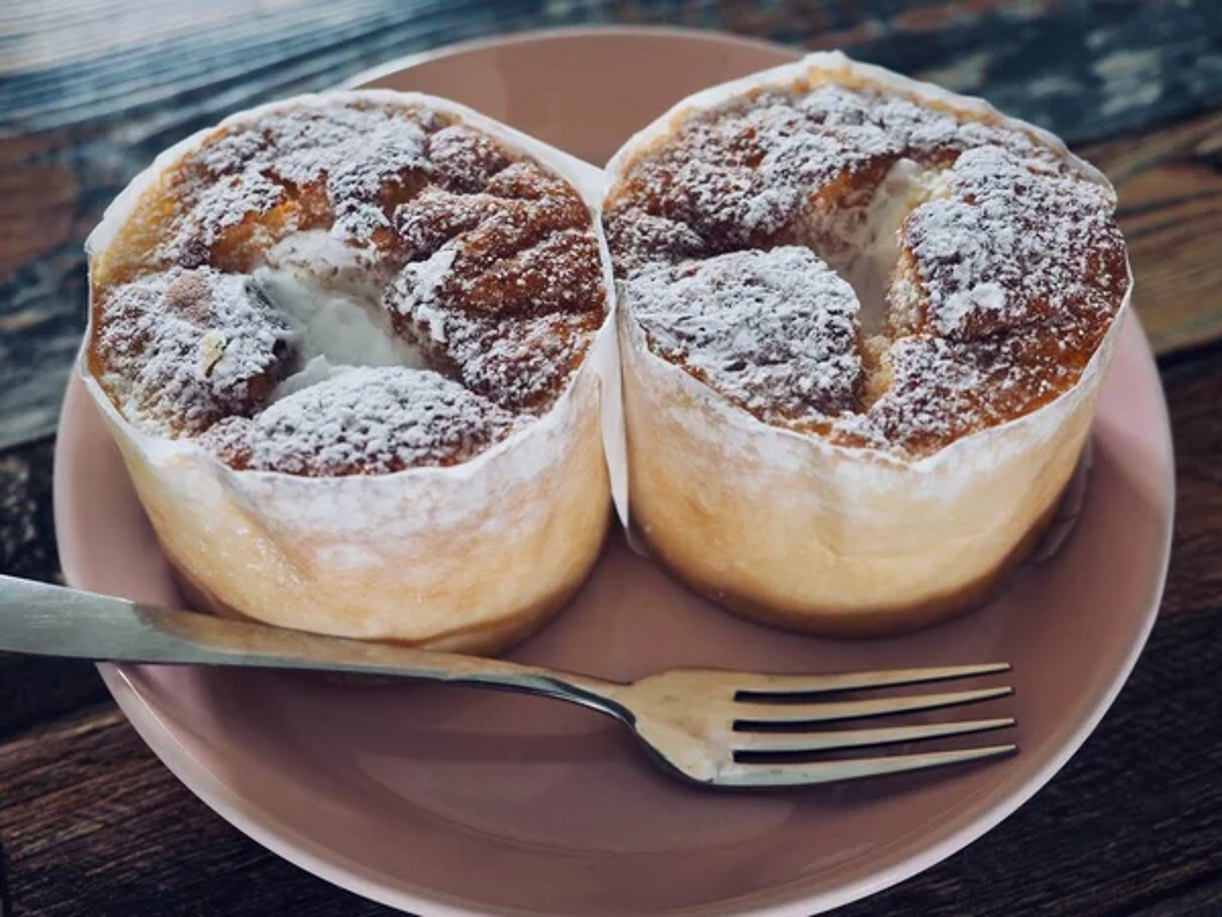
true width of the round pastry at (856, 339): 3.3 inches.
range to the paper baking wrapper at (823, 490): 11.6 inches.
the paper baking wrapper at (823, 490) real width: 3.3 inches.
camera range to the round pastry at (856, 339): 11.8 inches.
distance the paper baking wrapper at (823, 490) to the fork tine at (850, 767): 1.7 inches.
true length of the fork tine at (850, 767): 1.8 inches.
